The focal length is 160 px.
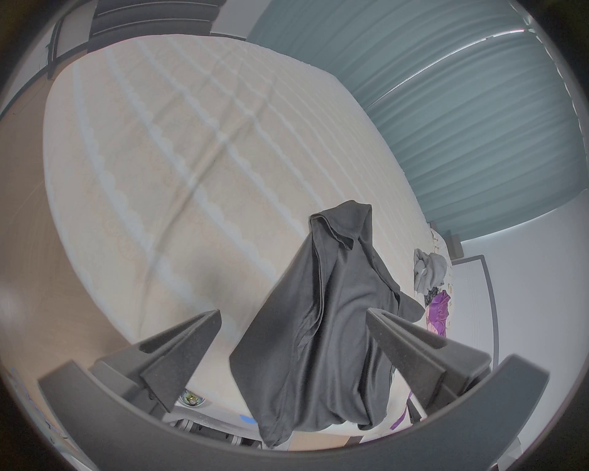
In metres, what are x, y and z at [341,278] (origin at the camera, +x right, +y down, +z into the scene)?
(0.075, 0.069, 0.240)

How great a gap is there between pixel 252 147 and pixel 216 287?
0.197 m

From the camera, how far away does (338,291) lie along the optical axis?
0.232 m

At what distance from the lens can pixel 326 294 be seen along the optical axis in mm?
222

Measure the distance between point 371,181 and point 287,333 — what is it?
0.482 m

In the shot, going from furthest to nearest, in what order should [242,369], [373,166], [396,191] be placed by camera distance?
[396,191], [373,166], [242,369]

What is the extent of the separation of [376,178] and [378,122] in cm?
113.5

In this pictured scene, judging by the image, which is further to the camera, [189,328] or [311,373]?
[311,373]

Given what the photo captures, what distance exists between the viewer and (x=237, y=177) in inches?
7.49

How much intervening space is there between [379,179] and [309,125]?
13.27 inches

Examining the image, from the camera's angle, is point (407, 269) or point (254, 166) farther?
point (407, 269)

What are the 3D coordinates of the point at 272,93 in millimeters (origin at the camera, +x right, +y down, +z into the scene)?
(-47, -323, 288)

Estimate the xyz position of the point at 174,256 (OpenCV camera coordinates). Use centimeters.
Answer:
(-11.3, 2.1, 12.8)

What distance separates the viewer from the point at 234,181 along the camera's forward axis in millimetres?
186

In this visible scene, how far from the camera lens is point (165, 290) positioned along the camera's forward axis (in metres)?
0.116

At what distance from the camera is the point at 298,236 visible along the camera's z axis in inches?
8.82

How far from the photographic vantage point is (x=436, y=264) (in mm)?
491

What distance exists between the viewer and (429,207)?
1326mm

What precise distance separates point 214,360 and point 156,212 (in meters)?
0.156

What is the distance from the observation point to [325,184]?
29.7 cm

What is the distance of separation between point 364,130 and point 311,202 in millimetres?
699

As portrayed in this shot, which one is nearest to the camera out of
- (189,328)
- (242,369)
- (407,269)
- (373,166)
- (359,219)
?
(189,328)

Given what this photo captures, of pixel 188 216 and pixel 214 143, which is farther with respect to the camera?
pixel 214 143
